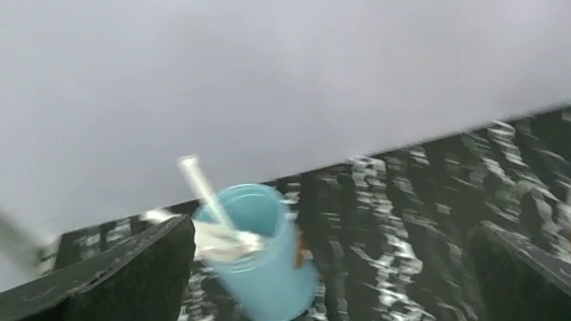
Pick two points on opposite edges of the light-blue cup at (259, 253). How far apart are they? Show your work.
Actual span ≈ 9.5 cm
Endpoints: (216, 273), (297, 236)
Apparent span = sqrt((297 - 216)^2 + (273 - 236)^2) = 89 px
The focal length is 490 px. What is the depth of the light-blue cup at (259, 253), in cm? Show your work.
Depth = focal length * actual span / apparent span = 490 * 9.5 / 89 = 52.3 cm
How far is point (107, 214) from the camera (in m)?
0.764
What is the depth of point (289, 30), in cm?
57.5
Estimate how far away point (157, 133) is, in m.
0.656
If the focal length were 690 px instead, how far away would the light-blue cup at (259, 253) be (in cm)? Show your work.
Depth = focal length * actual span / apparent span = 690 * 9.5 / 89 = 73.7 cm
